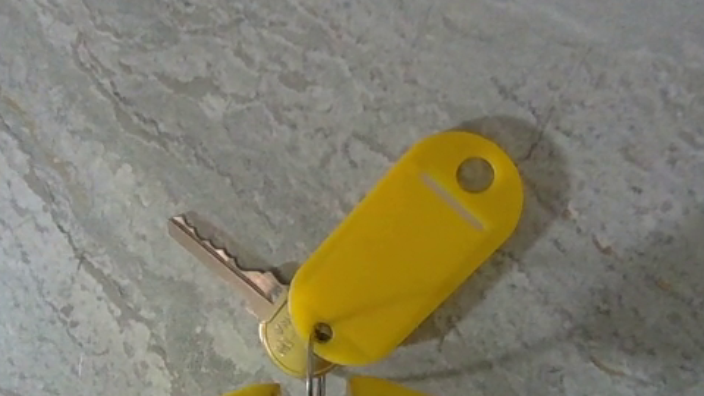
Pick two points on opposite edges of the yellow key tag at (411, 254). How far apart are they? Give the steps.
True size ≈ 2.2 cm
Edge pixels: (359, 202), (449, 292)
Size in the image = √((449 − 359)² + (292 − 202)²) = 127 px
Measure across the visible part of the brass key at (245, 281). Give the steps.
True size ≈ 4.0 cm
Edge pixels: (189, 213), (321, 374)
Size in the image = √((321 − 189)² + (374 − 213)²) = 208 px
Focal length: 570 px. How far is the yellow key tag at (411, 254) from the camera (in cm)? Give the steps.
Distance from the camera = focal length × true size ÷ size in the image = 570 × 2.2 ÷ 127 = 9.9 cm
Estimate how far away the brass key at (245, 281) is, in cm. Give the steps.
Distance from the camera = focal length × true size ÷ size in the image = 570 × 4.0 ÷ 208 = 11.0 cm
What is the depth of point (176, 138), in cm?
11.0
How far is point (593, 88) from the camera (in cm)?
9.1
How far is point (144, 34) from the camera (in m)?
0.109
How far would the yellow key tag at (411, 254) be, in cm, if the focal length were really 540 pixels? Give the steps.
Distance from the camera = focal length × true size ÷ size in the image = 540 × 2.2 ÷ 127 = 9.4 cm
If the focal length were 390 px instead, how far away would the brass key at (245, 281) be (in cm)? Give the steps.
Distance from the camera = focal length × true size ÷ size in the image = 390 × 4.0 ÷ 208 = 7.5 cm
